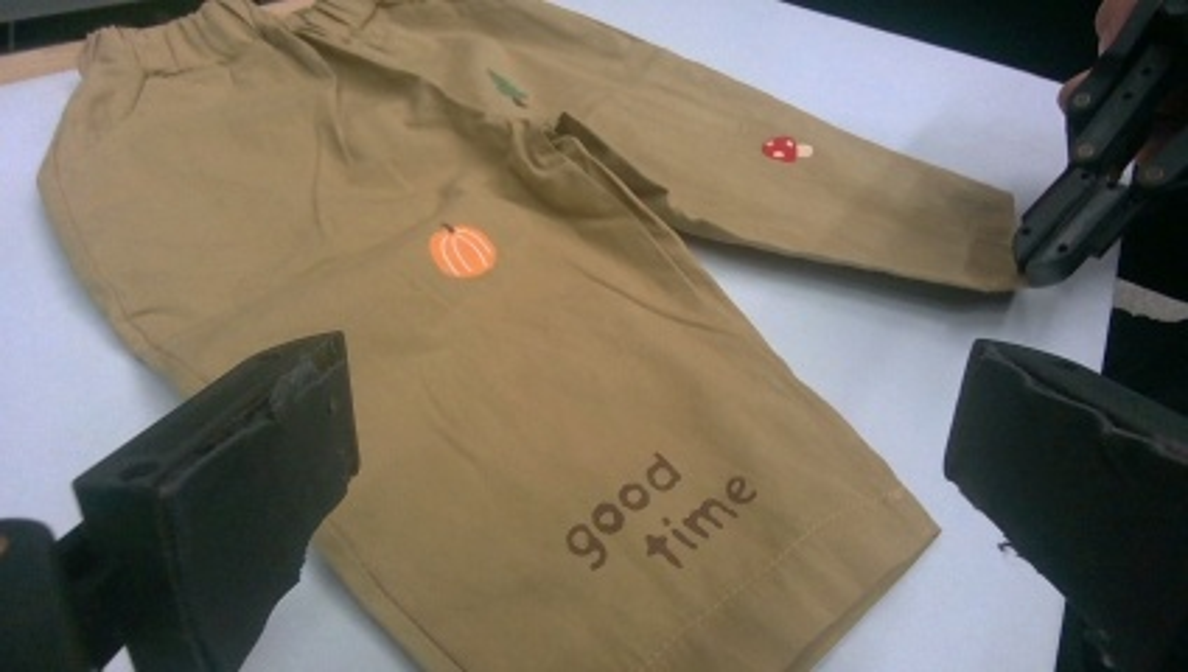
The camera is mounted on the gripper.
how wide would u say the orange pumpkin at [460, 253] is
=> 0.025 m
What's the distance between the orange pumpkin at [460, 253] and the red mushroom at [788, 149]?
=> 0.203 m
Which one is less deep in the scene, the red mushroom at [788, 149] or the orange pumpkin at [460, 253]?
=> the orange pumpkin
